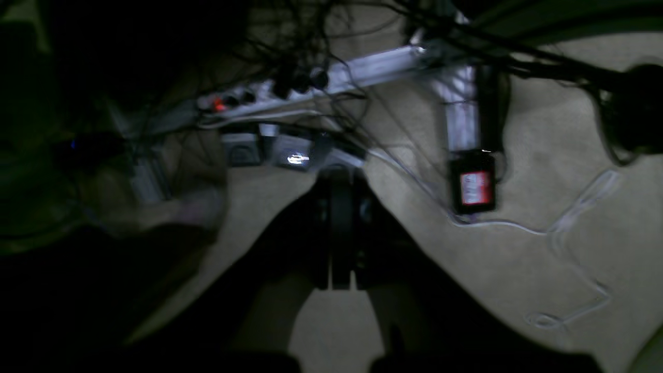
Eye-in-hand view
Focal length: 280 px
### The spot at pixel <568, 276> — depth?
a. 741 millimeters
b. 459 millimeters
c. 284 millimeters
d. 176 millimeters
c

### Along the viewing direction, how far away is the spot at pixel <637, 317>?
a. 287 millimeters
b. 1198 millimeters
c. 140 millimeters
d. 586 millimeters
a

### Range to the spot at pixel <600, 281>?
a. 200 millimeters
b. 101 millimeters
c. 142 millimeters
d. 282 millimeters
d

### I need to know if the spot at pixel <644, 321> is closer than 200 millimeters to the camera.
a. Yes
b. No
b

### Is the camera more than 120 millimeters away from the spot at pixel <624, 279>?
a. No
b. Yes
b

